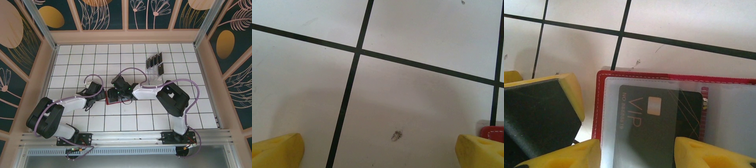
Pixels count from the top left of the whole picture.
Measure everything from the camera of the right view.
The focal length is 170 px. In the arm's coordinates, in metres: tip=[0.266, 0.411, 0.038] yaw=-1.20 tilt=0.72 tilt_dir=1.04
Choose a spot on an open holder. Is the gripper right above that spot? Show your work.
Open holder: pixel (599, 109)
Where the gripper would land: (645, 142)
Error right in the picture ≈ -0.040 m
Error up in the picture ≈ 0.020 m
Picture right, in the arm's axes = (cos(yaw), sin(yaw)) = (cos(-1.20), sin(-1.20)) = (0.362, -0.932)
Picture up, in the arm's axes = (-sin(yaw), cos(yaw)) = (0.932, 0.362)
Move = error right · picture right + error up · picture up = -0.040 · (0.362, -0.932) + 0.020 · (0.932, 0.362) = (0.004, 0.045) m
New position = tip + move = (0.266, 0.411) + (0.004, 0.045) = (0.270, 0.456) m
Length of the move = √(0.004² + 0.045²) = 0.045 m
Lined up (within 0.02 m)? 0.045 ≥ 0.02, so no
